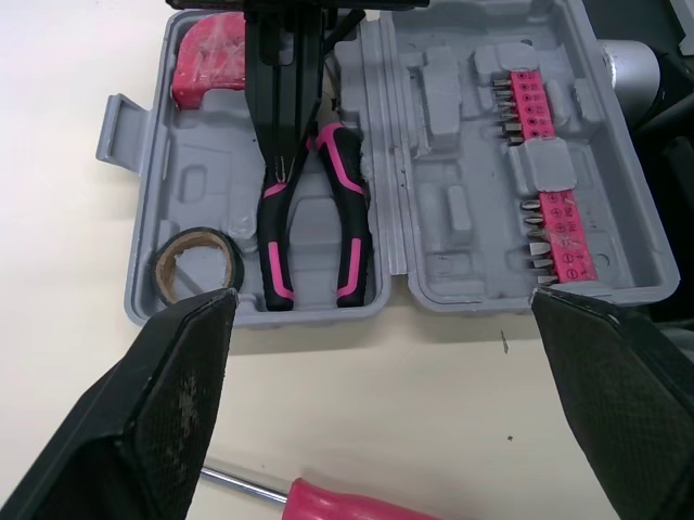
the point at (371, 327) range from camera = 196 mm
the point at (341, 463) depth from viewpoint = 174 mm
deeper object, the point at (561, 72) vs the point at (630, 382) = the point at (561, 72)
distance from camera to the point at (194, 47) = 243 mm
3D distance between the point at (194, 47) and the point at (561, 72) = 207 mm
